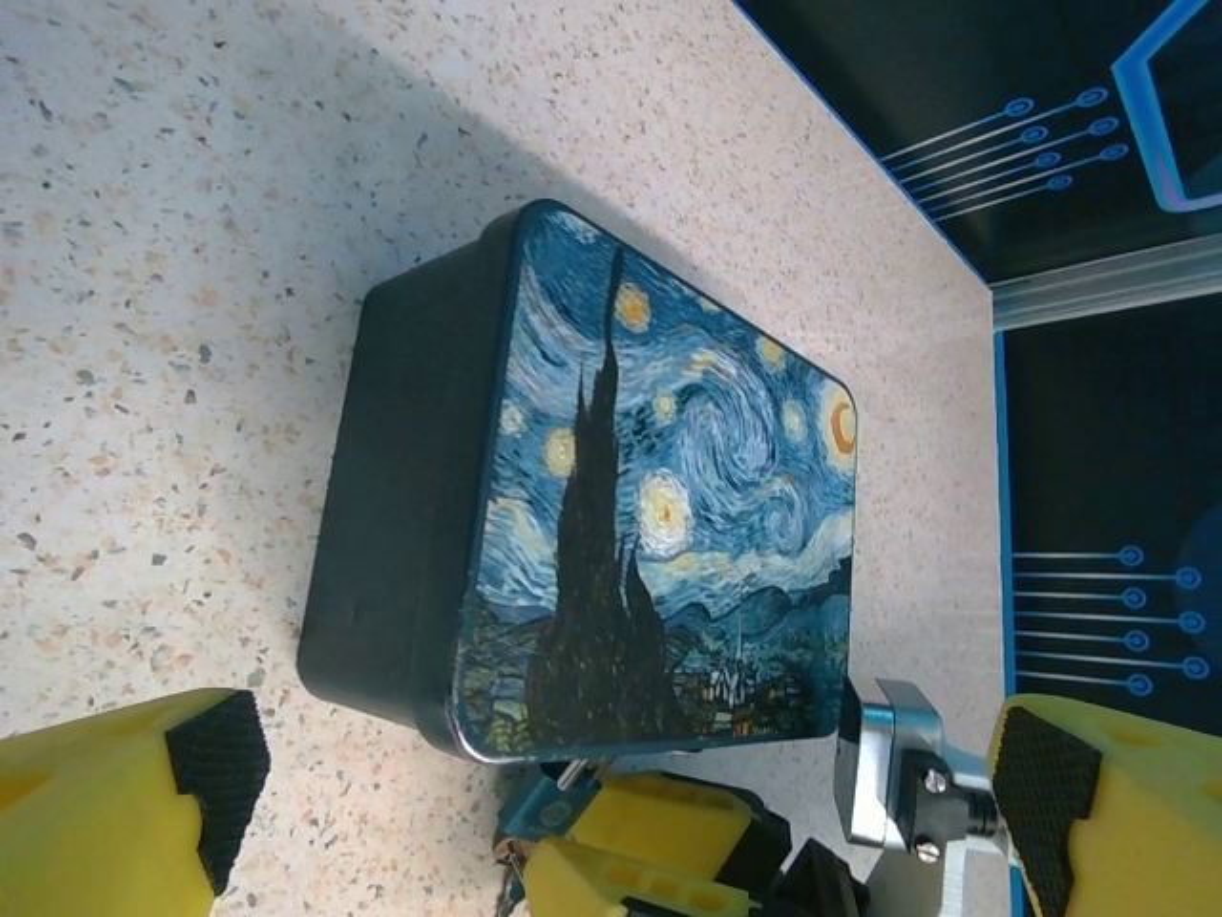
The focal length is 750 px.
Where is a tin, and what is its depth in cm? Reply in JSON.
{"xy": [650, 518], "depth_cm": 19.4}
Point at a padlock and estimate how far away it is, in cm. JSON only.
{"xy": [537, 812], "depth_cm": 23.1}
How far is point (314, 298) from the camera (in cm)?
21.0
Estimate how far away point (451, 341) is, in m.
0.178
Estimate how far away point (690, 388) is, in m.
0.211
